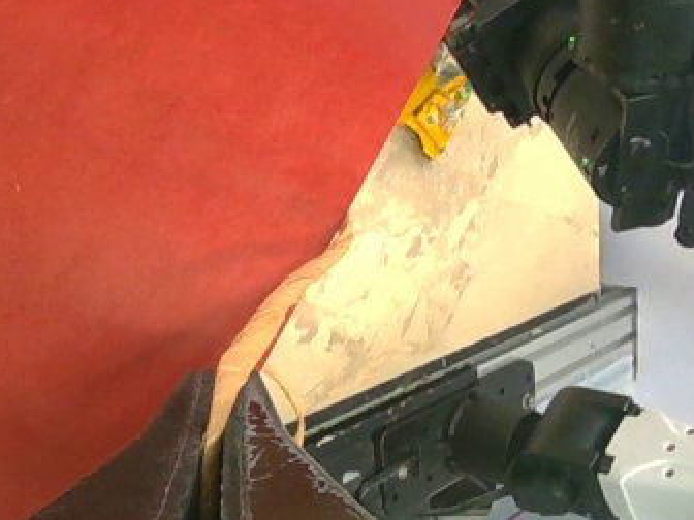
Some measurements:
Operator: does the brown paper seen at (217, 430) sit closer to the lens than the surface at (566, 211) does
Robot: yep
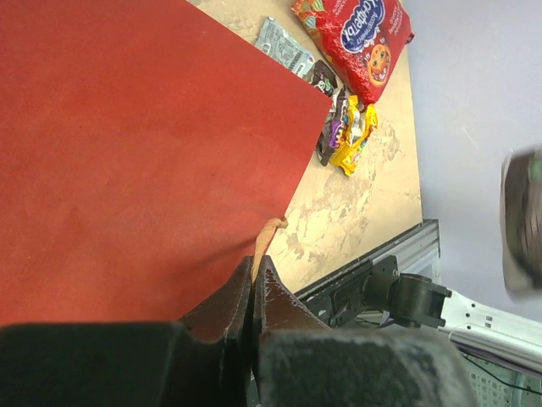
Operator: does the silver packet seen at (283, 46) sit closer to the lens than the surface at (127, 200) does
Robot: nope
